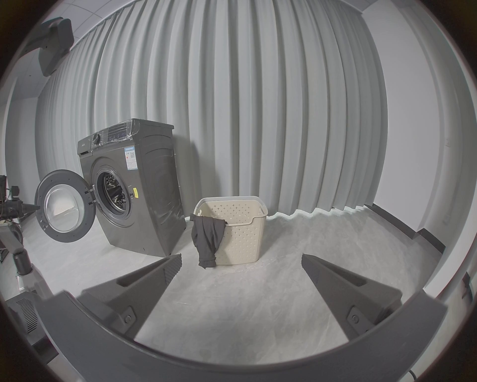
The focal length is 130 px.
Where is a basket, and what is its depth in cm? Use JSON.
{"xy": [244, 214], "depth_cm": 86.7}
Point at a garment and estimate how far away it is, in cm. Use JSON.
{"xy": [207, 230], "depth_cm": 56.6}
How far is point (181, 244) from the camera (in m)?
0.877
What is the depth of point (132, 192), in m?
0.561
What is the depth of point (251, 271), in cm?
68.0
